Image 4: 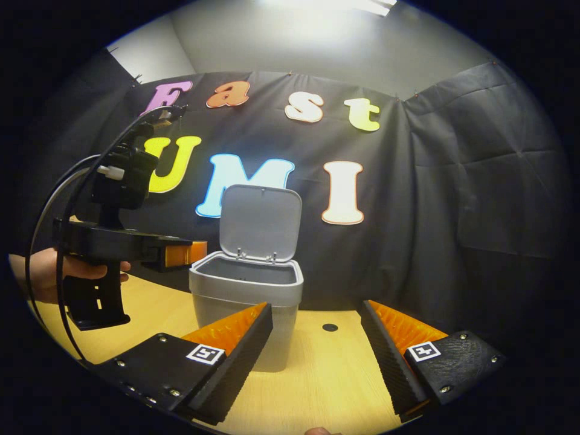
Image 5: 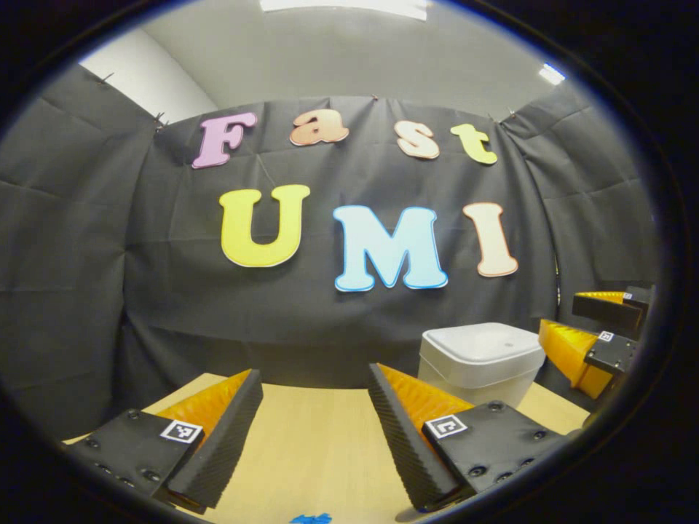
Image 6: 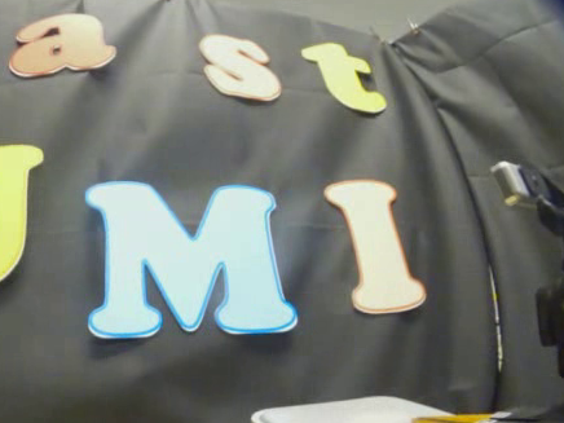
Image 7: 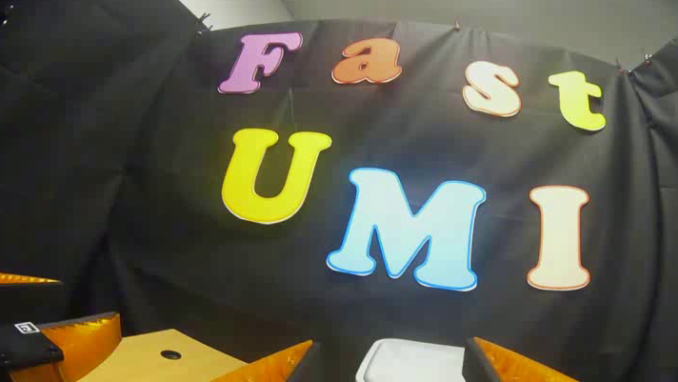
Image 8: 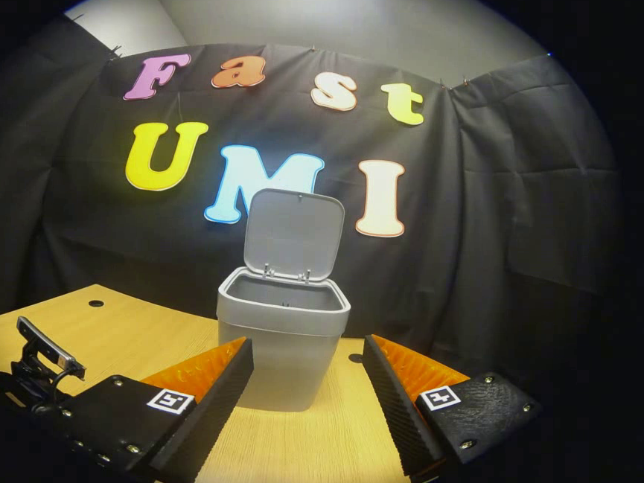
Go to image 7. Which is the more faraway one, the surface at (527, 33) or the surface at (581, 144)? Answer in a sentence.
I think the surface at (527, 33).

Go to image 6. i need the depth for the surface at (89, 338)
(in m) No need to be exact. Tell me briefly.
About 0.62 metres from the camera.

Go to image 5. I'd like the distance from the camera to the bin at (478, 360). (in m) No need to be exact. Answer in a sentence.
That's 0.30 metres.

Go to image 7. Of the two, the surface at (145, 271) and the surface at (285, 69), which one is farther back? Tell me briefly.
the surface at (285, 69)

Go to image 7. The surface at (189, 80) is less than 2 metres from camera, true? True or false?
True

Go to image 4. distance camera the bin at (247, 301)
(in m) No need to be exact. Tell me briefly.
Looks like 0.28 metres.

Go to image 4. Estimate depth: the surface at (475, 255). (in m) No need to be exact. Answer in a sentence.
It's 0.46 metres away.

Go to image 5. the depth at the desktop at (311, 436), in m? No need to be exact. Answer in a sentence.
The desktop at (311, 436) sits about 0.43 metres away.

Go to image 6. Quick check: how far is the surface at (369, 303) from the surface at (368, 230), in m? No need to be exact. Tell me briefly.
Just about 0.17 metres.

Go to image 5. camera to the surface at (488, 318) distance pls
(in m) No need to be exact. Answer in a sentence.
The surface at (488, 318) sits about 0.75 metres away.

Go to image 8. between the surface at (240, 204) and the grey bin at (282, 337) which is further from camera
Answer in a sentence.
It would be the surface at (240, 204).

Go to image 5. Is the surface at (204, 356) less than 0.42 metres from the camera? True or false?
False

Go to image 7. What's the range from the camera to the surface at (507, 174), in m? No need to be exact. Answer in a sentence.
I'd say 0.67 metres.

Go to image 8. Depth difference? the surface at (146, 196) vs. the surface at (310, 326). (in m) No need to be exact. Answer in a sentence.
Depth difference is 0.31 metres.

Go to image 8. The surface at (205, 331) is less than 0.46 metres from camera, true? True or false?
False

